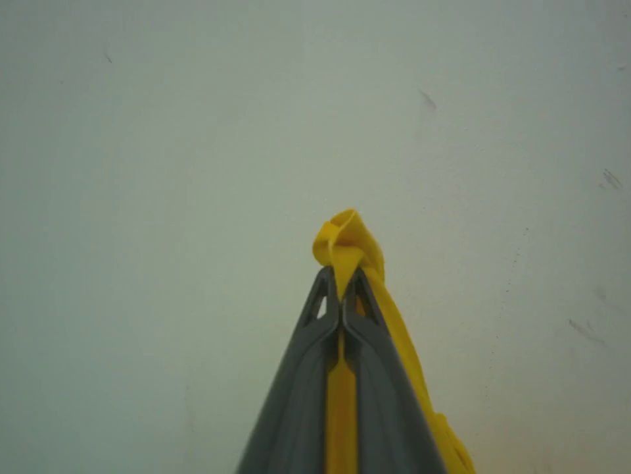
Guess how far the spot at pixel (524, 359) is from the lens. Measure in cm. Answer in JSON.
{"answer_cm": 21.1}
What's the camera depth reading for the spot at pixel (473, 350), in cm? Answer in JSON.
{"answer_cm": 22.2}
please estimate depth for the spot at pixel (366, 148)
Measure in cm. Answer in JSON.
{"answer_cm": 28.2}
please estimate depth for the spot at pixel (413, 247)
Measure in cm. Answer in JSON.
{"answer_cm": 26.8}
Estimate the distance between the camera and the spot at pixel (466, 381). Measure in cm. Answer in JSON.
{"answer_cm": 20.4}
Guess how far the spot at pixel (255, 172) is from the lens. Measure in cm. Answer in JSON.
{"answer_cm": 30.1}
